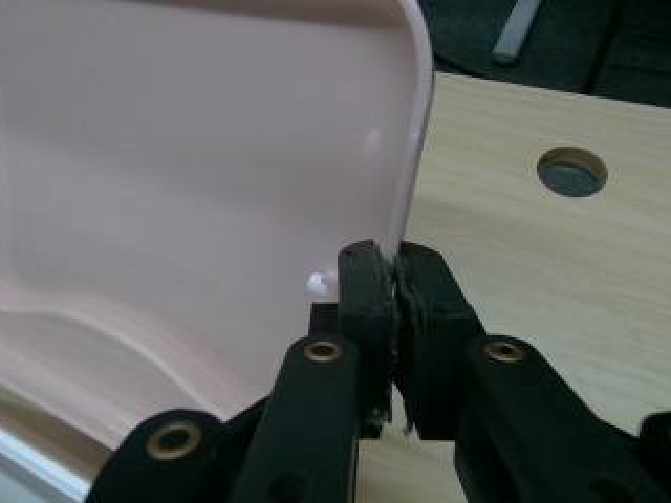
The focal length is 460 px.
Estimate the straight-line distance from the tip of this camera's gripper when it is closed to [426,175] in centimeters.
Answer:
25.9

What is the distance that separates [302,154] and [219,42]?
0.164 feet

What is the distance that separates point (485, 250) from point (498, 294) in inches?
1.34

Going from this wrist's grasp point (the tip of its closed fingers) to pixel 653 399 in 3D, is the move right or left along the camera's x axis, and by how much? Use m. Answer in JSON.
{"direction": "right", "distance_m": 0.168}

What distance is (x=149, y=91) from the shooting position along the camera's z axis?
0.18 meters

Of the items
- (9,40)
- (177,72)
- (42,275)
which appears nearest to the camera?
(177,72)

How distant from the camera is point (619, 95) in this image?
114.8cm

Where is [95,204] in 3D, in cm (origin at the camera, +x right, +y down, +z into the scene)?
(-10.4, -2.0, 19.8)

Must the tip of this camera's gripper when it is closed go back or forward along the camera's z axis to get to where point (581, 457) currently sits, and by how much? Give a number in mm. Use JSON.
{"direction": "back", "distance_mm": 63}

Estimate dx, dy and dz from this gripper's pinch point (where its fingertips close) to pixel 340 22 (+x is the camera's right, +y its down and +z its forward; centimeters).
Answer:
(-1.0, -7.7, 2.2)

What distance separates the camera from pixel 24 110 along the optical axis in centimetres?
19.9

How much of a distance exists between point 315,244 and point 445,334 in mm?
89

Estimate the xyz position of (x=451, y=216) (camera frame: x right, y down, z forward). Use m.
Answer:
(0.085, -0.025, 0.332)

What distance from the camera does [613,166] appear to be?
0.33 meters

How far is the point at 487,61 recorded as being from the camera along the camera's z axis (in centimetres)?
129.7

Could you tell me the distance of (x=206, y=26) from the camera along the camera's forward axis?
160 mm

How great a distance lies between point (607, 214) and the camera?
1.024ft

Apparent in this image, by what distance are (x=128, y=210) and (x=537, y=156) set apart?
293 mm

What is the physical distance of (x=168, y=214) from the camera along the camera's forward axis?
18.7cm

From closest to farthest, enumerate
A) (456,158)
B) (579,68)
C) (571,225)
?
(571,225) < (456,158) < (579,68)

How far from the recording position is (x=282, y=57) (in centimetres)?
14.6

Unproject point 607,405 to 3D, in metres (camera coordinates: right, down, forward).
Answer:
(0.154, 0.087, 0.253)

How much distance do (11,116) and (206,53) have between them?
0.345 ft

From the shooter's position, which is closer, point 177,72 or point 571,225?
point 177,72

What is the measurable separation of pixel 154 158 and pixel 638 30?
152.8 cm

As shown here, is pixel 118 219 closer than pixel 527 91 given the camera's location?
Yes

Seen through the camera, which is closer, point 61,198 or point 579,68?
point 61,198
